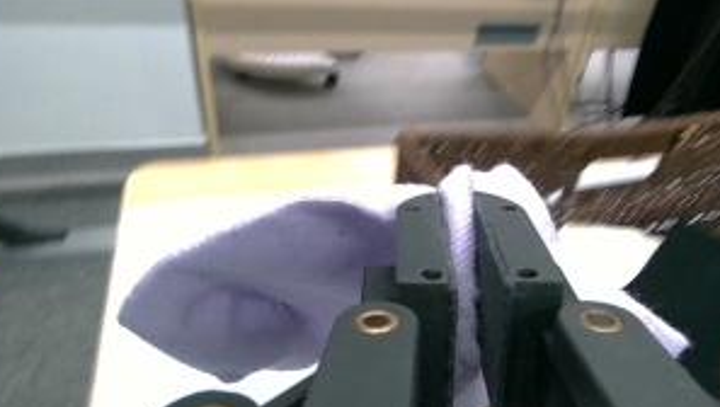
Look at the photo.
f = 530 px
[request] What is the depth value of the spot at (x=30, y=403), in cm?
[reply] 96.1 centimetres.
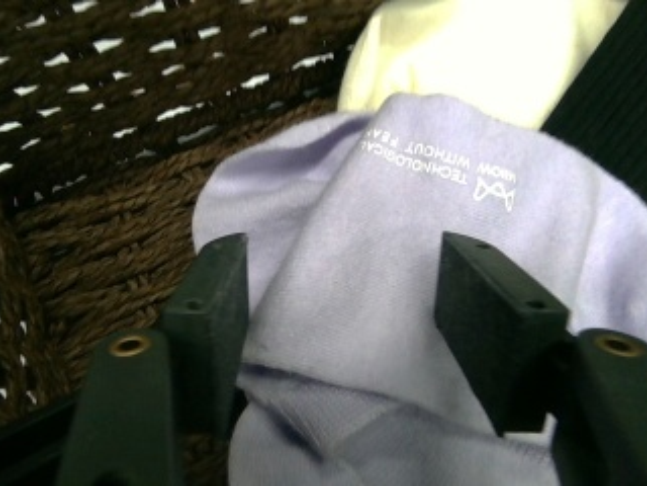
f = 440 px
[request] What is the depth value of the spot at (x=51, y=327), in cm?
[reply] 13.5 centimetres.
